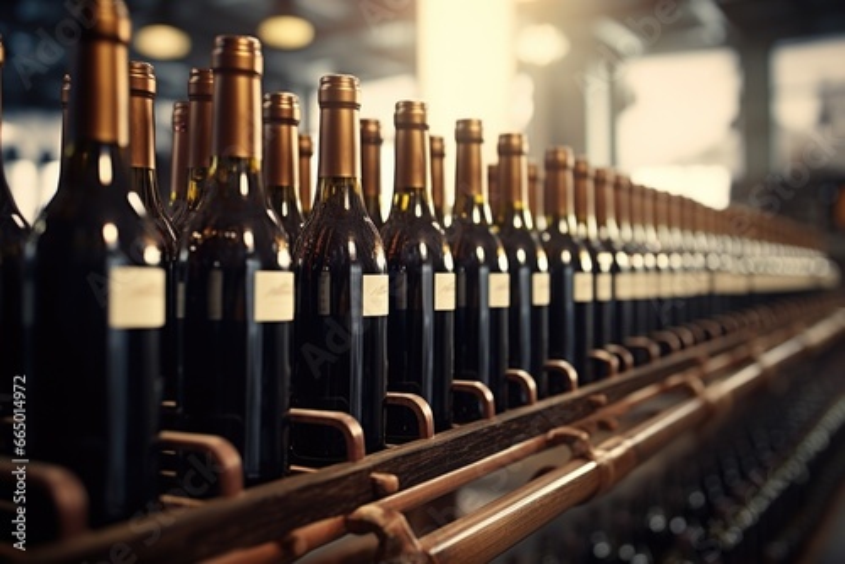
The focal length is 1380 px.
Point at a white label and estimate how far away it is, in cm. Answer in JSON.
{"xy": [136, 298], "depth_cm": 82.1}
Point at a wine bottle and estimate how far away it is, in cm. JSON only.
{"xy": [237, 282], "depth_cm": 91.2}
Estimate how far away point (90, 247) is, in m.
0.81
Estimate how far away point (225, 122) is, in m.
0.91
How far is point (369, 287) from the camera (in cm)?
103.6
